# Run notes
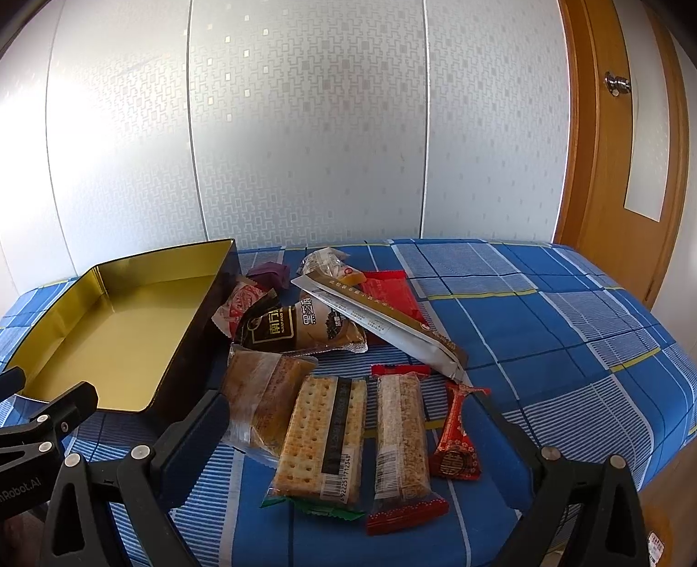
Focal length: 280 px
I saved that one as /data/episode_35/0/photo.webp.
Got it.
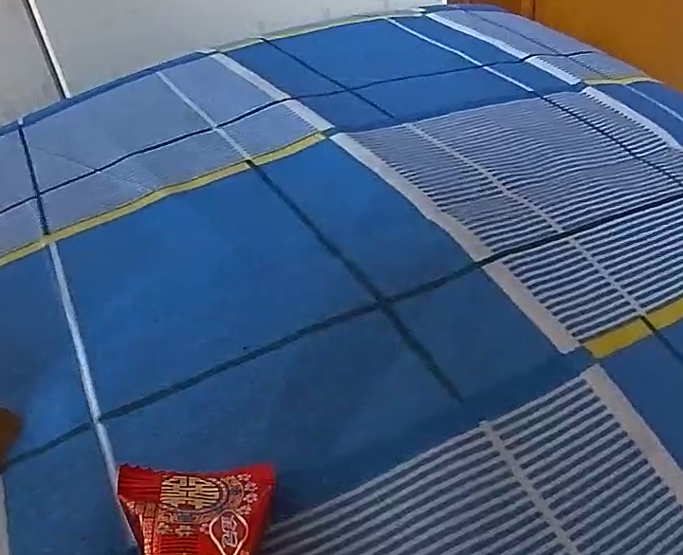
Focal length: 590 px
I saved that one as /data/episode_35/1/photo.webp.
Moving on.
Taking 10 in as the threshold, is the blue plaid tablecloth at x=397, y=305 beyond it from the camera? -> No
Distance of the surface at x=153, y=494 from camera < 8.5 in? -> Yes
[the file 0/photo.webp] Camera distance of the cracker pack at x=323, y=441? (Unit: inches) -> 5.9 in
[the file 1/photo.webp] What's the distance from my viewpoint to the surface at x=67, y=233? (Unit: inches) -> 9.0 in
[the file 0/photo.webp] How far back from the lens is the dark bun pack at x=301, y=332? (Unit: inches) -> 9.2 in
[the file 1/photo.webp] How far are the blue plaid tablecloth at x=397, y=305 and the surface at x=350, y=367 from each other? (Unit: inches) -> 1.2 in
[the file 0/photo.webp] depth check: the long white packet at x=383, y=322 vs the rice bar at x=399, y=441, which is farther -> The long white packet
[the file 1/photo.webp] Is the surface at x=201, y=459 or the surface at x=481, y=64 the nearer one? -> The surface at x=201, y=459
